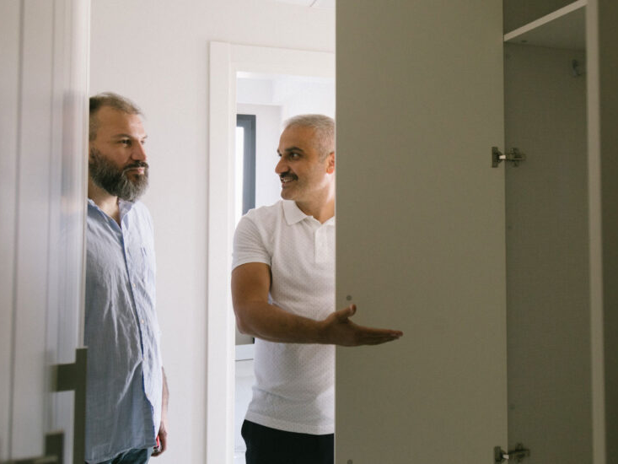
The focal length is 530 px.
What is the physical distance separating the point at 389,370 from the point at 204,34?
1.60 metres

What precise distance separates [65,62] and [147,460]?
1082mm

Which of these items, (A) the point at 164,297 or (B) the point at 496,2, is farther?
(A) the point at 164,297

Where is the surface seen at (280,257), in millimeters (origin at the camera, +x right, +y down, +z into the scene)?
(-77, 69, 1427)

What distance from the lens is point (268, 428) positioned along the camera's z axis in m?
1.42

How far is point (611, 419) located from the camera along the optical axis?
2.95 feet

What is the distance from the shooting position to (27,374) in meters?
0.43

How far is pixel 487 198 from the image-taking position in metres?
1.31

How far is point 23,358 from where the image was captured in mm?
419

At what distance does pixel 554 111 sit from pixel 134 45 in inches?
61.7

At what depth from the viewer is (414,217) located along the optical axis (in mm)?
1235

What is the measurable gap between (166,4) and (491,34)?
137 centimetres

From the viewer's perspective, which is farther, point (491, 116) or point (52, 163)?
point (491, 116)

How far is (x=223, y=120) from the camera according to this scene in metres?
2.18

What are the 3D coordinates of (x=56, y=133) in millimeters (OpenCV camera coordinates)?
(-282, -110, 592)

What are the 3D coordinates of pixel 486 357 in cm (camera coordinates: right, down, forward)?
(43, 30, 130)

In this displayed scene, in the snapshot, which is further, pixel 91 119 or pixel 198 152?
pixel 198 152

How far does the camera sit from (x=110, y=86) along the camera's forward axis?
208cm

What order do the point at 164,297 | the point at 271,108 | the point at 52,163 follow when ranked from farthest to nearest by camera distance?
the point at 271,108
the point at 164,297
the point at 52,163

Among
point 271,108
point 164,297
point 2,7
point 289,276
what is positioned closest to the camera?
point 2,7

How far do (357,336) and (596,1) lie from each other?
0.76 meters

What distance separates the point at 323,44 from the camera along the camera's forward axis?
7.66ft

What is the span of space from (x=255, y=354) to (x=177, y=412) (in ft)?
2.69
